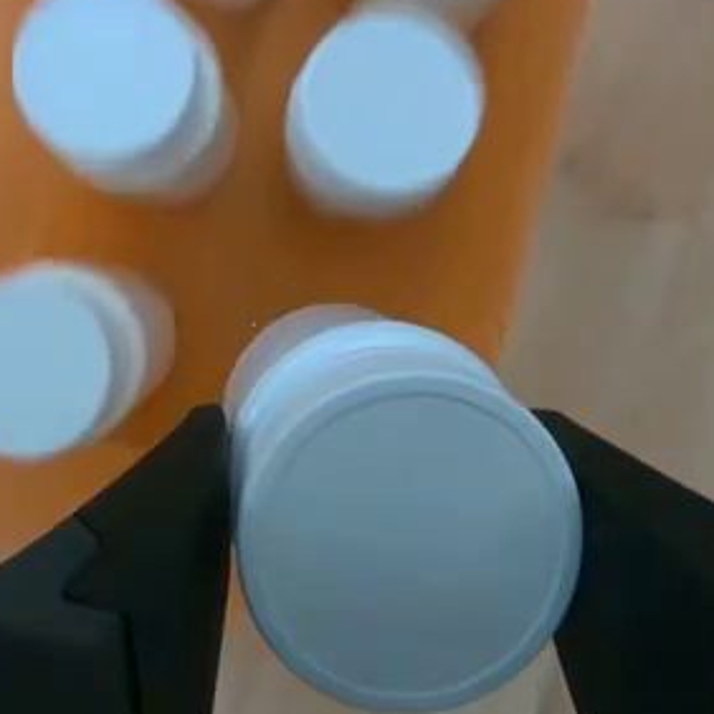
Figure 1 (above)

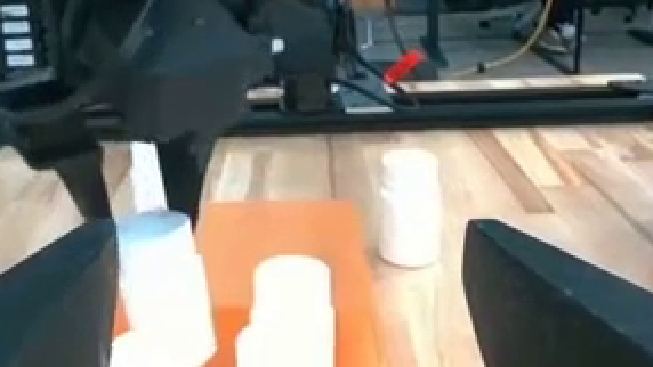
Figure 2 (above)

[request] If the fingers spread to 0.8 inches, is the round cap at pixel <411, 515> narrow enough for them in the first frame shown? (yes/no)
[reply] no
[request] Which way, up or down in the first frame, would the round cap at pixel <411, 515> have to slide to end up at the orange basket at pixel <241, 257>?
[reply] up
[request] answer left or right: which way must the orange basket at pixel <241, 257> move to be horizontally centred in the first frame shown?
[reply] right
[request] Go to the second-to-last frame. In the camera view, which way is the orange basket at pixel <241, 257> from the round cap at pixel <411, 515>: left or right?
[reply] left
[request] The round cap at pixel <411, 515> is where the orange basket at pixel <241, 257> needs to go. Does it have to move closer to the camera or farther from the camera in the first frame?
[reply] closer
